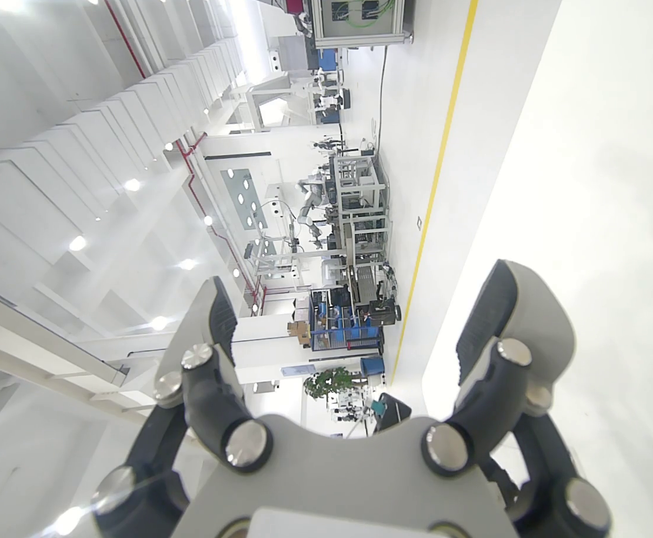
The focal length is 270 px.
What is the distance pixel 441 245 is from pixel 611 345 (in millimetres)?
2215

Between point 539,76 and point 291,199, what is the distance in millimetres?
7750

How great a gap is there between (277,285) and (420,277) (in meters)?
5.84

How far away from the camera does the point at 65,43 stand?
422.4 cm

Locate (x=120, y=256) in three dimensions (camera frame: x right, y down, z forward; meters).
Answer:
(-3.341, -0.222, 4.631)

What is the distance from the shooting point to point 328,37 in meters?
2.35

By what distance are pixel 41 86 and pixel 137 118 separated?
1.10m

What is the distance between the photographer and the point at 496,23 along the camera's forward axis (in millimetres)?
1224

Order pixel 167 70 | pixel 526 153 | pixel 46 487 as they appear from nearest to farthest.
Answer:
pixel 526 153 < pixel 46 487 < pixel 167 70

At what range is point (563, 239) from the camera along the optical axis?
247 mm

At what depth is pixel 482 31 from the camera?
1344 millimetres

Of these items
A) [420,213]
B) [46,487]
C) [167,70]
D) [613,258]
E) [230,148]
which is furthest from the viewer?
[230,148]

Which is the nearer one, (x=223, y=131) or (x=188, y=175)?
(x=188, y=175)

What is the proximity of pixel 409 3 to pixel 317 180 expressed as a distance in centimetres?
250.7

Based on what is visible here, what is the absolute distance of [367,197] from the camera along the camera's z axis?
418.1 centimetres

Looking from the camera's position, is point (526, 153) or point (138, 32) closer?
point (526, 153)

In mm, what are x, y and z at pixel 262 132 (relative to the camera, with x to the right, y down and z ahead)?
(-1683, -3671, 7027)

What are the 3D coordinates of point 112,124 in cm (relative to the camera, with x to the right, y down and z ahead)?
(-308.7, -212.1, 403.6)

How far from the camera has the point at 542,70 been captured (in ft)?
0.85

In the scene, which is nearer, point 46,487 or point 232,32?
point 46,487

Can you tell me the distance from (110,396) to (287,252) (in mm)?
3823

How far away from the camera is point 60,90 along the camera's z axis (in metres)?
4.21

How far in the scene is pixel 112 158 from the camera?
13.344ft
